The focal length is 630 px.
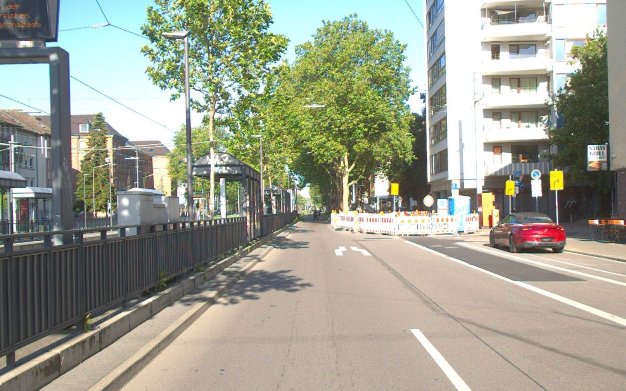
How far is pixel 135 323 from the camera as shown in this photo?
7462 millimetres

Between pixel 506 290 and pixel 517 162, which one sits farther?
pixel 517 162

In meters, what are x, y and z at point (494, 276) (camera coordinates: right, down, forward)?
(4.17, 1.78, 14.27)

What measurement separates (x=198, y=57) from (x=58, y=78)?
10.7 metres

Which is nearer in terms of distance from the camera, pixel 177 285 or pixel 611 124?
pixel 177 285

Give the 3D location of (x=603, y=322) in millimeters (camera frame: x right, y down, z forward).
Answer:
(3974, 1664, 8457)

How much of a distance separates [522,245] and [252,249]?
32.0 feet

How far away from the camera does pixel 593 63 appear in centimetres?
4002

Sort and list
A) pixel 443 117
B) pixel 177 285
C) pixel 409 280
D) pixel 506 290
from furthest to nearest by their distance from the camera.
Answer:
pixel 443 117 → pixel 409 280 → pixel 506 290 → pixel 177 285

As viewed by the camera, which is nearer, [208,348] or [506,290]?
[208,348]

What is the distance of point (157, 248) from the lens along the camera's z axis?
29.9 ft

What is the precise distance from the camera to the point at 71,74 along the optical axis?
6.60 meters

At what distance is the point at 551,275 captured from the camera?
47.7ft

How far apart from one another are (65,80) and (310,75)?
195 feet

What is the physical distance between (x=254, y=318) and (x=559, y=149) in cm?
4780

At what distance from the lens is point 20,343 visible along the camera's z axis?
16.0 ft

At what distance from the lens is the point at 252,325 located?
330 inches

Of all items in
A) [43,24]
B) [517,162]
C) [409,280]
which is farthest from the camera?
[517,162]

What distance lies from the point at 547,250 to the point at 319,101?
38045 millimetres

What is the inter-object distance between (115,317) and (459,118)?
49543 mm

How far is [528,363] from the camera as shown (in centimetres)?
627

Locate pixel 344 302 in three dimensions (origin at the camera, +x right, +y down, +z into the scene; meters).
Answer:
(0.52, 1.67, 10.28)

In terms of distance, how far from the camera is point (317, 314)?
9.04 m
